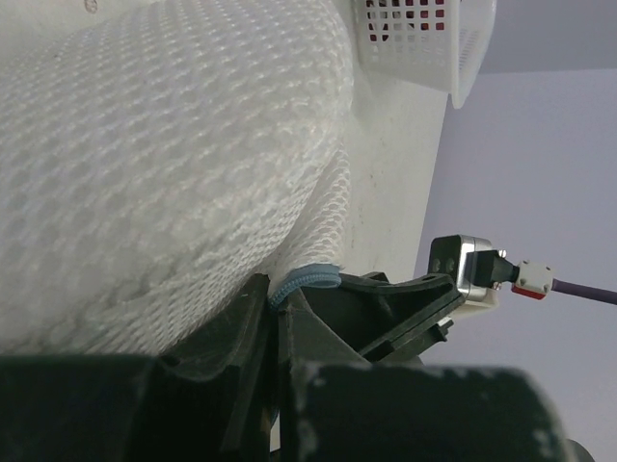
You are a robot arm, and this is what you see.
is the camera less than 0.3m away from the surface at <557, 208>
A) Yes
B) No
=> B
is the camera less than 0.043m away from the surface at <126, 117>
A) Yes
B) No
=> B
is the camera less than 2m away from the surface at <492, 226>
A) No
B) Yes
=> B
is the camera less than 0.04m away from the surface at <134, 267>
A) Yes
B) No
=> B
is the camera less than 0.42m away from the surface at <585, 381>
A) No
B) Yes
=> A
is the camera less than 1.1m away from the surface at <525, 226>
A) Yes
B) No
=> A
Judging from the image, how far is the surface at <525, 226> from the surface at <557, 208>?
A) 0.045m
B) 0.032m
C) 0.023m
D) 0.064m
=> D
